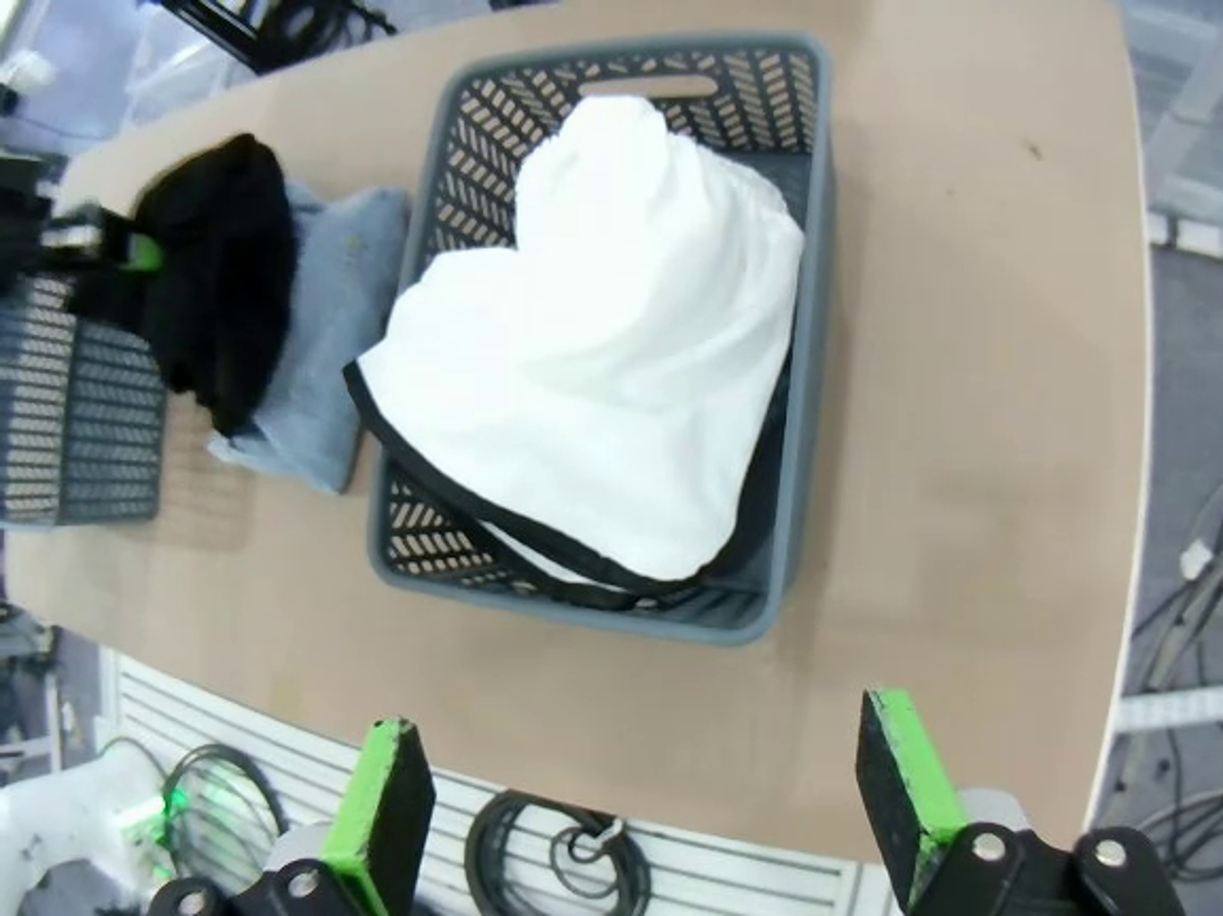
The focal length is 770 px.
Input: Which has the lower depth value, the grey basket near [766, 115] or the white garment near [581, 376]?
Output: The white garment is closest.
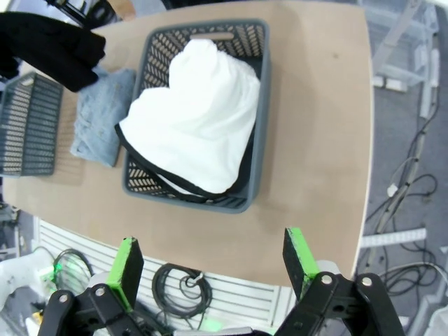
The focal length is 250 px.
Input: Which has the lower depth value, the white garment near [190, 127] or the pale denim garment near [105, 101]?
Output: The white garment is closest.
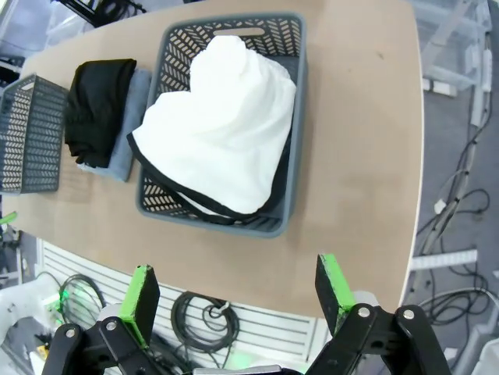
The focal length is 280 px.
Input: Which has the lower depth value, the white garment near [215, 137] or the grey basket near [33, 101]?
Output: The white garment is closest.
